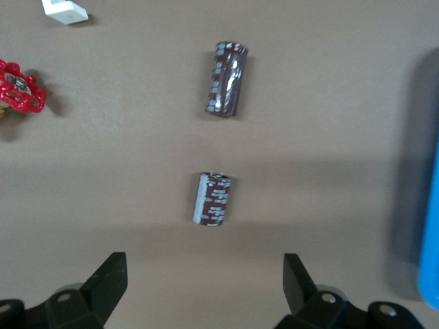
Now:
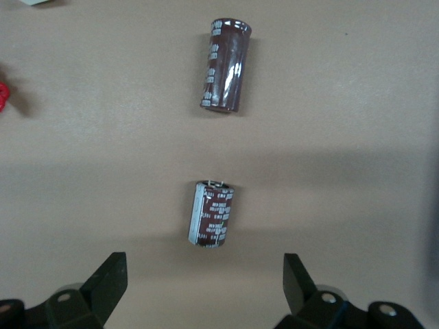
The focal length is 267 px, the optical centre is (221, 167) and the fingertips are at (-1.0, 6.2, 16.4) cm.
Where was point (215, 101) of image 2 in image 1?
[217, 107]
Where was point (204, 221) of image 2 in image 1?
[206, 204]
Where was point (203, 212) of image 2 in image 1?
[206, 197]
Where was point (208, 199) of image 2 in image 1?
[210, 186]
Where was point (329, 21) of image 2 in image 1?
[311, 44]
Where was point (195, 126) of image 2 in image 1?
[200, 127]
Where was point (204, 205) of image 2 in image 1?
[206, 191]
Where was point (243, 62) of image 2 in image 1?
[241, 77]
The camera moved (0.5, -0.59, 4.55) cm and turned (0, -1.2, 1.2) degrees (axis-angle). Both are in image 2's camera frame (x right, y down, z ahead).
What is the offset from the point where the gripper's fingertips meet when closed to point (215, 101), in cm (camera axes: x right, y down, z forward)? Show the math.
Same point in image 1: (217, 107)
Lens distortion: small
With the camera's turn undone = (217, 107) rotated by (0, 1.2, -1.2) degrees = (221, 107)
Disparity in x = 221 - 215 = 6 px, too small to triangulate
Depth by eye ≈ 18.6 cm
Right of the camera = (x - centre x) · depth / focal length = (215 - 221) · 18.6 / 267 = -0.4 cm
Down from the camera = (y - centre y) · depth / focal length = (101 - 167) · 18.6 / 267 = -4.6 cm
Offset = (right, down, depth) - fingertips = (-0.4, -4.6, 18.6) - (-1.0, 6.2, 16.4) = (0.6, -10.8, 2.2) cm
Would the fingertips close on that exact spot? no
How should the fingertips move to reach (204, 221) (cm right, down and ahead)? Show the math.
Same point in image 1: (206, 204)
Lens distortion: small
With the camera's turn undone = (206, 204) rotated by (0, 1.2, -1.2) degrees = (212, 204)
Disparity in y = 204 - 221 = -17 px
Pixels from centre = 204 - 167 = 37 px
Depth = (focal length · move down - pixels from centre · move ahead) / disparity = (267 · (-0.59) - 37 · 4.55) / (-17) = (-157.53 - 168.35) / (-17) = -325.88 / (-17) = 19.2 cm
Right of the camera = (x - centre x) · depth / focal length = (204 - 221) · 19.2 / 267 = -1.2 cm
Down from the camera = (y - centre y) · depth / focal length = (221 - 167) · 19.2 / 267 = 3.9 cm
Offset = (right, down, depth) - fingertips = (-1.2, 3.9, 19.2) - (-1.0, 6.2, 16.4) = (-0.2, -2.3, 2.8) cm
Would the fingertips close on that exact spot? no
